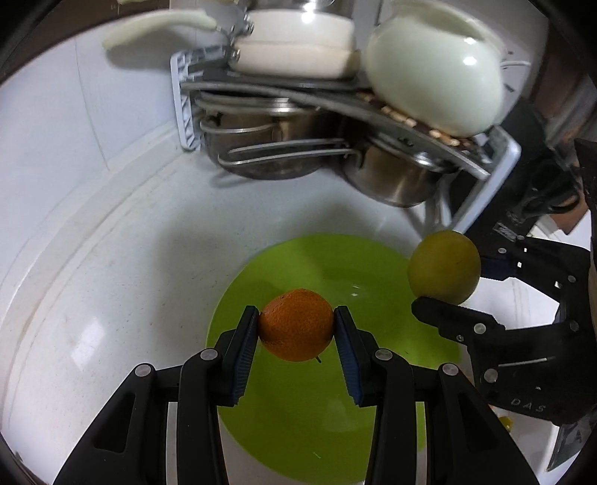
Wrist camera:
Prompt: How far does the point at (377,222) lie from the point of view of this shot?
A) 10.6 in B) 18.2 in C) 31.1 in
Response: A

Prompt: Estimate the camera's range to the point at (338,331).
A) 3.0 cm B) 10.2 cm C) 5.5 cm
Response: B

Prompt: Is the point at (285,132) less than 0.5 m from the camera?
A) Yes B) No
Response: A

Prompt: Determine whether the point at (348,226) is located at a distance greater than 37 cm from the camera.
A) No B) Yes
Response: A

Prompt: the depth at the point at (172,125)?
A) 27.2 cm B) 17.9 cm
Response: A

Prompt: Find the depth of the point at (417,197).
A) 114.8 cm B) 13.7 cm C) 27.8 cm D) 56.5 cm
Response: C

